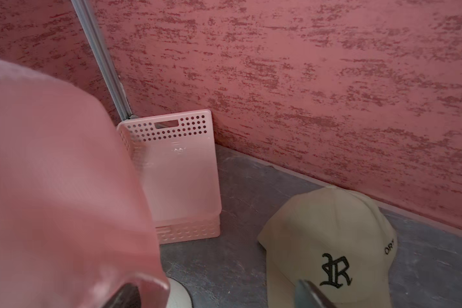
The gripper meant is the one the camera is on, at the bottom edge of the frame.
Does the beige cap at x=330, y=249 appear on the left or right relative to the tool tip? Pretty sure it's right.
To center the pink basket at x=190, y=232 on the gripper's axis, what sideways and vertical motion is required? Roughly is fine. Go 5 cm to the left and 18 cm down.
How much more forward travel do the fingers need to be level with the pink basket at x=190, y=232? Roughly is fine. Roughly 24 cm ahead of the tips.
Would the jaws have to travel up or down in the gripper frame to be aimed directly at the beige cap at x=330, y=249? For pointing at the beige cap at x=330, y=249, the required vertical shift in the tool frame is down.
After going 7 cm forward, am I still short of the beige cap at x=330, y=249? yes
